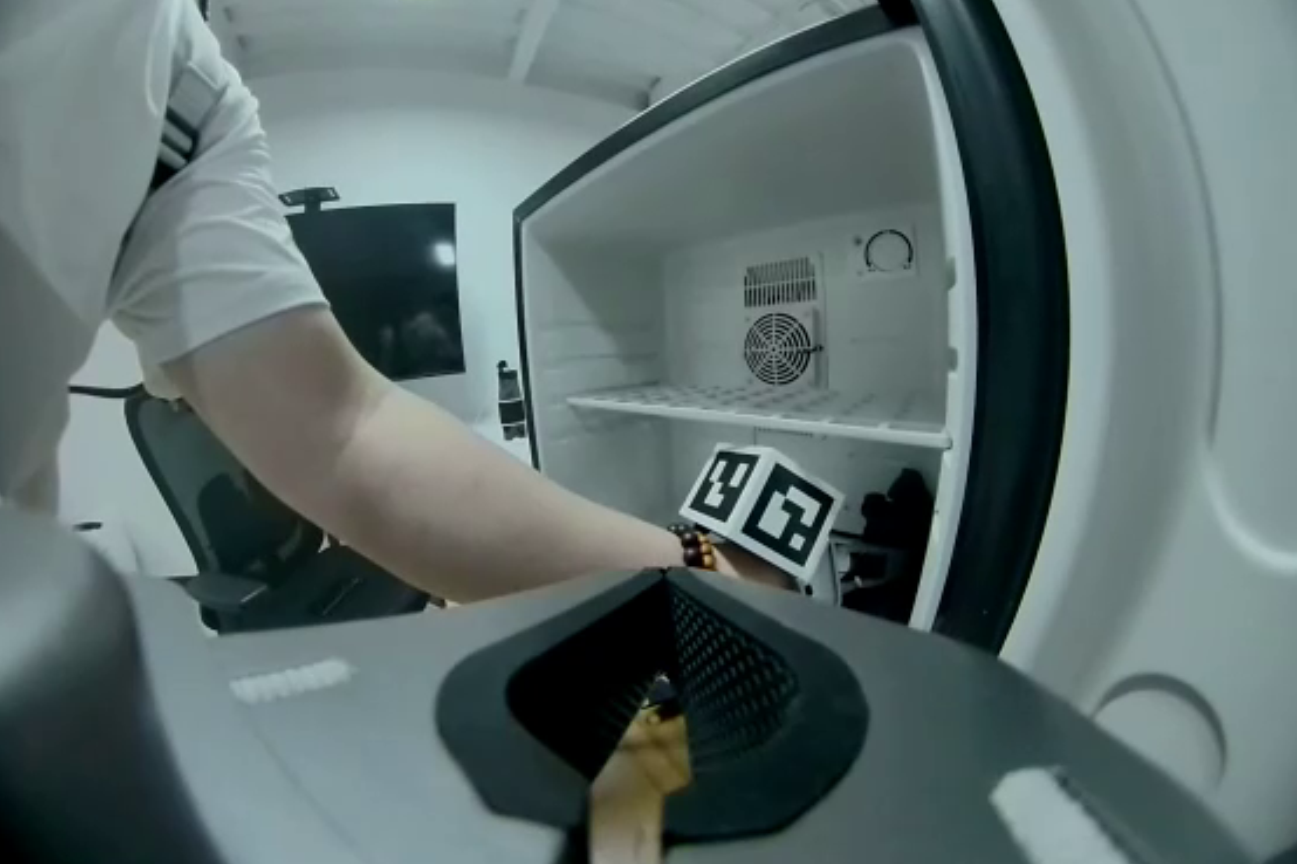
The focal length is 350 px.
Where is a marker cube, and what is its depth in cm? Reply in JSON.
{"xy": [757, 504], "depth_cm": 21.0}
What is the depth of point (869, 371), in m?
0.323
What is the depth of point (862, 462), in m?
0.343
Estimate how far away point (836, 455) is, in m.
0.364
